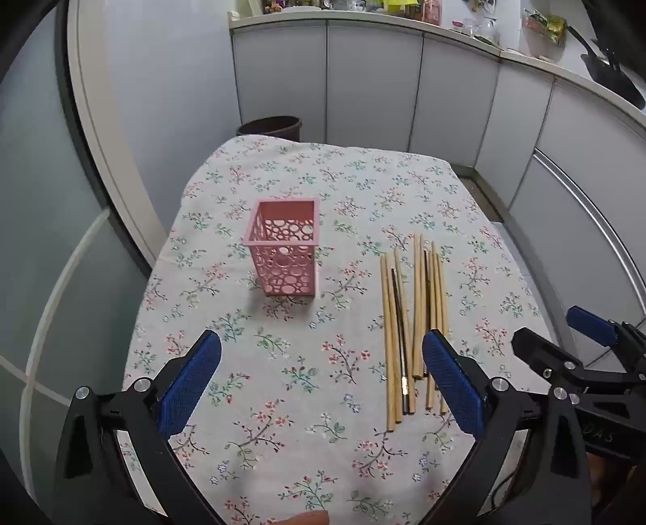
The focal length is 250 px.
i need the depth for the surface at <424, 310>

Approximately 29.6 cm.

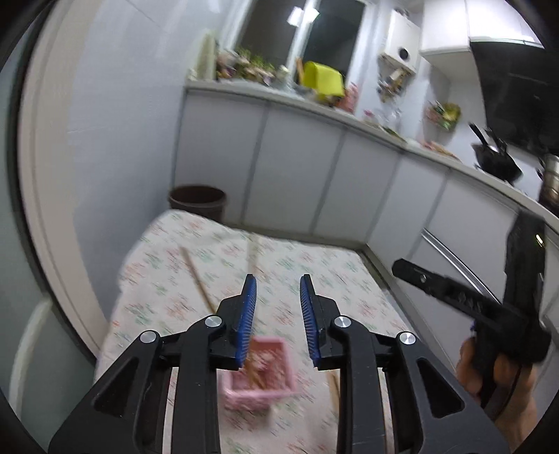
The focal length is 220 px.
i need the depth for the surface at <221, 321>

Approximately 7.5 cm.

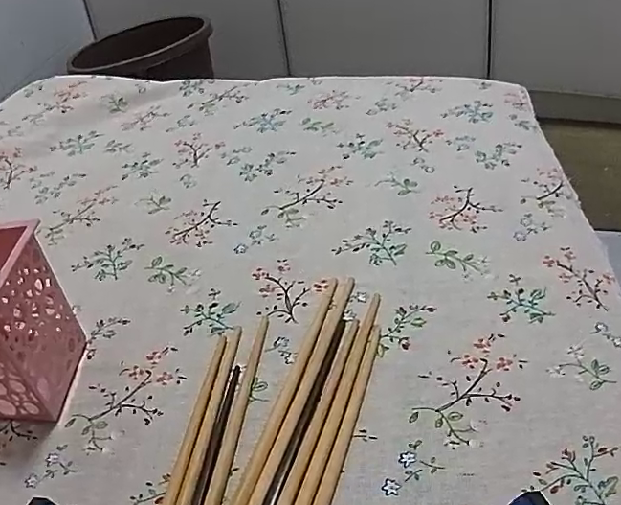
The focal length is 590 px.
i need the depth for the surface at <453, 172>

Approximately 47.5 cm.

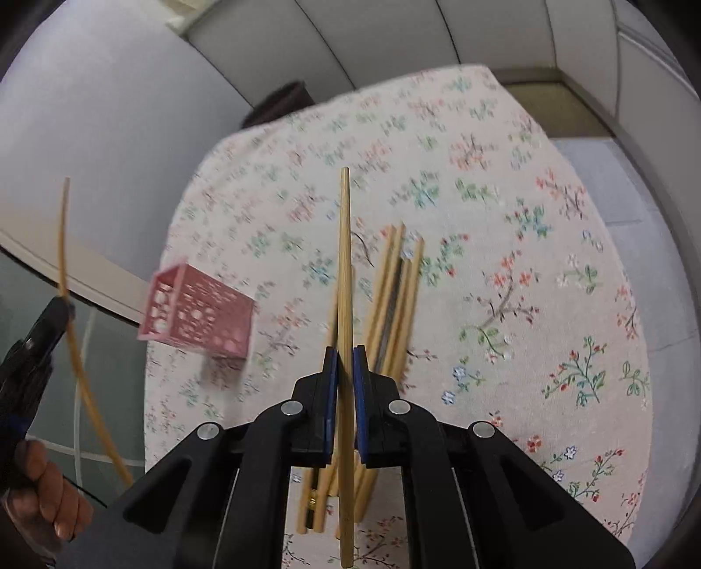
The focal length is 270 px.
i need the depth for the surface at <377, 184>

Approximately 27.5 cm.

